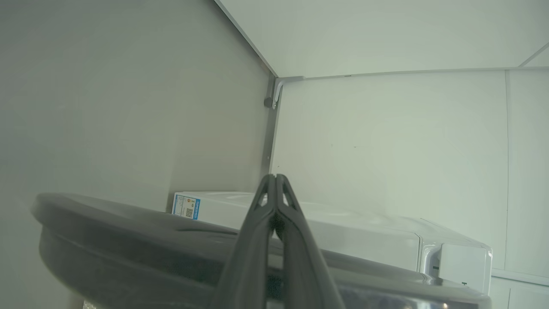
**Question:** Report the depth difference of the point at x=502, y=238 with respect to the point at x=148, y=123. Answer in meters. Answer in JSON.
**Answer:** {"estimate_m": 0.116}

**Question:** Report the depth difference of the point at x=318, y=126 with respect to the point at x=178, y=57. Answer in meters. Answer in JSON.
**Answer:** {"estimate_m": 0.420}

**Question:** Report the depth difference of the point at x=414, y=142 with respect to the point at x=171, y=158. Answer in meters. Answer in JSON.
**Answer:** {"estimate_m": 0.232}

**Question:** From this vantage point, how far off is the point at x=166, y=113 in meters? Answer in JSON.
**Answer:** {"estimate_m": 0.664}

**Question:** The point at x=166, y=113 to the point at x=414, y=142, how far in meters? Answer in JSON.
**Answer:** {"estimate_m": 1.010}

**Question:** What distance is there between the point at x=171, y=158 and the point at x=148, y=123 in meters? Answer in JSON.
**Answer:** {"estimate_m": 0.136}

